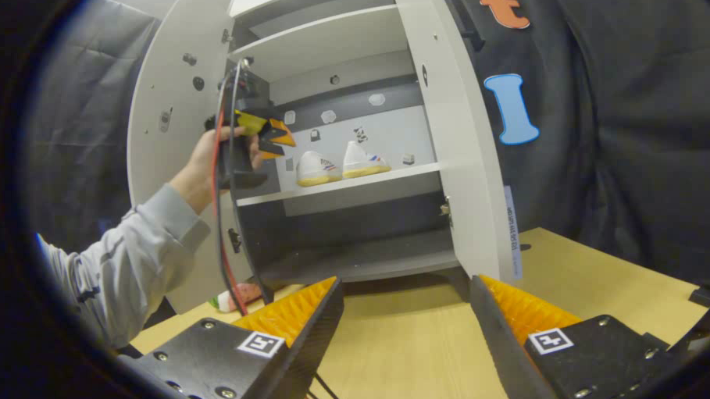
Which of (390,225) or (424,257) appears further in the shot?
(390,225)

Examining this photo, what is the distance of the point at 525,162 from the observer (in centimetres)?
67.2

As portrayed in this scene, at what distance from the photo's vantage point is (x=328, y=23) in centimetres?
39.3

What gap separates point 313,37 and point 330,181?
1.413ft

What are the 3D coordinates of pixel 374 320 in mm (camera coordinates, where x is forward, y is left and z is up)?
(396, -24, -263)

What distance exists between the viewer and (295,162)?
0.71 metres

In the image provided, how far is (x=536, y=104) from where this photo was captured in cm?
60.1

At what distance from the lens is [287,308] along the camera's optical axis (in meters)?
0.11

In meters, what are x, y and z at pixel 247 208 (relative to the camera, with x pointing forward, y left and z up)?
(0.559, 0.282, -0.027)

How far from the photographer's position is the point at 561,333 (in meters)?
0.05

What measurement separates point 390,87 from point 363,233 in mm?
496

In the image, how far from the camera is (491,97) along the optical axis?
2.201ft

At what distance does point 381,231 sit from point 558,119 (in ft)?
2.66

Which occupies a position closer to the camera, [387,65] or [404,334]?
[404,334]

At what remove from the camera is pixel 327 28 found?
415 millimetres

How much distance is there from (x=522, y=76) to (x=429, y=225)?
73.7 cm

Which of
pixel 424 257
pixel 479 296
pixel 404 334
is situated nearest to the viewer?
pixel 479 296

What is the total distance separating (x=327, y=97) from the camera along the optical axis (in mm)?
656

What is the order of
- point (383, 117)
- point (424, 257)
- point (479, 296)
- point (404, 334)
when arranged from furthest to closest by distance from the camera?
point (383, 117)
point (424, 257)
point (404, 334)
point (479, 296)

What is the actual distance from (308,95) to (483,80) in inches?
24.34

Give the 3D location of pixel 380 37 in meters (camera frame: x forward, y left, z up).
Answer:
(0.491, -0.038, 0.497)

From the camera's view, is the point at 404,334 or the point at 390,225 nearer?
the point at 404,334

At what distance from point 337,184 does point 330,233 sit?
32.5cm
